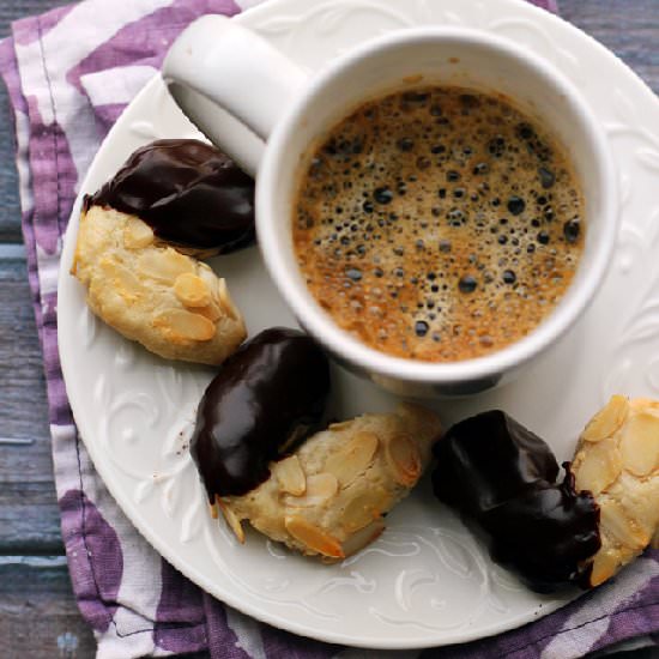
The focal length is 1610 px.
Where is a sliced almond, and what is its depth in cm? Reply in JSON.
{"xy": [186, 325], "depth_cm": 39.7}
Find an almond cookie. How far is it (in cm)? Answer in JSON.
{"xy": [338, 483], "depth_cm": 39.3}
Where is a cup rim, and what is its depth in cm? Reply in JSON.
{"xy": [410, 364], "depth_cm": 35.8}
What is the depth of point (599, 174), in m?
0.362
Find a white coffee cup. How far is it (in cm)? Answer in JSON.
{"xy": [328, 98], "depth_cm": 37.3}
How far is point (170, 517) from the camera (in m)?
0.406
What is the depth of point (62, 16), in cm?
44.9
